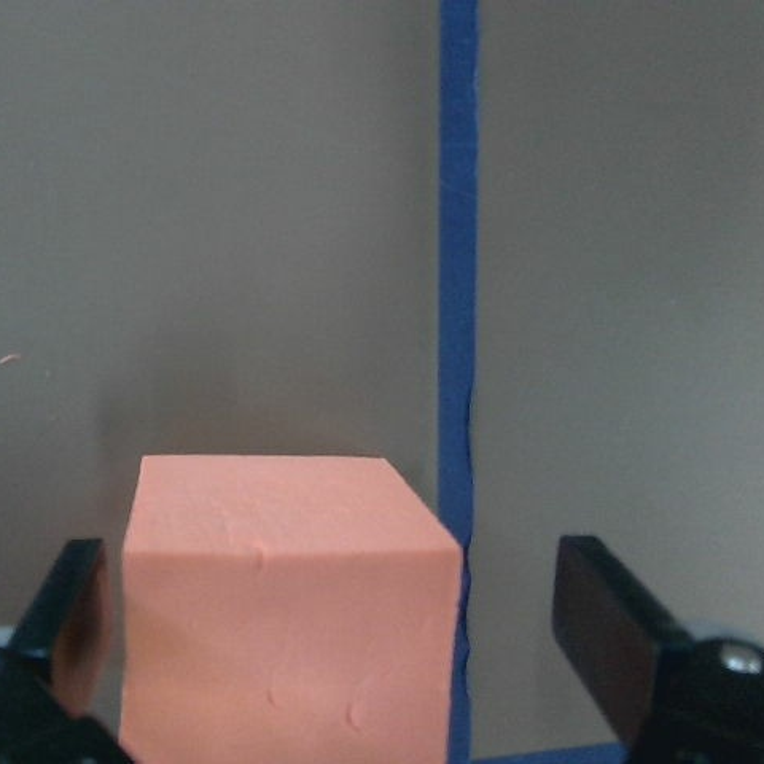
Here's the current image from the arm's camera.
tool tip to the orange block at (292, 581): 29mm
